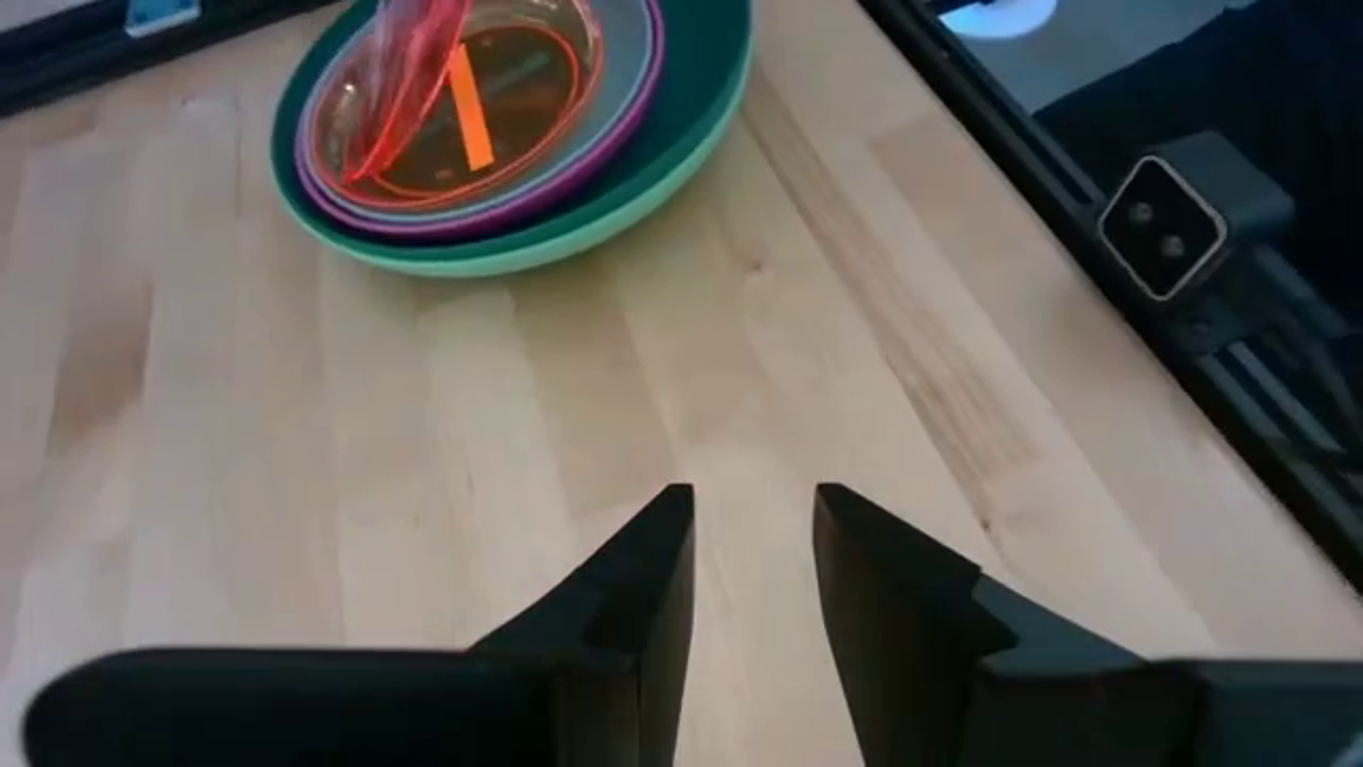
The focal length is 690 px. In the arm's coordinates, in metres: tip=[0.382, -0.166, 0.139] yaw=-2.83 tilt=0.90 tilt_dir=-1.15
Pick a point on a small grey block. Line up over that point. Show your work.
Small grey block: pixel (1170, 224)
Going straight down, the gripper lands at: (778, 669)
Offset right in the image ≈ 0.153 m
Offset up in the image ≈ 0.139 m
Image right, in the arm's axes = (cos(yaw), sin(yaw)) = (cos(-2.83), sin(-2.83)) = (-0.952, -0.307)
Image up, in the arm's axes = (-sin(yaw), cos(yaw)) = (0.307, -0.952)
Move = offset right × image right + offset up × image up = 0.153 × (-0.952, -0.307) + 0.139 × (0.307, -0.952) = (-0.103, -0.179) m
Target = tip + move = (0.382, -0.166) + (-0.103, -0.179) = (0.279, -0.345) m
Length of the move = √((-0.103)² + (-0.179)²) = 0.207 m
Lined up already (within 0.02 m)? 0.207 ≥ 0.02, so no
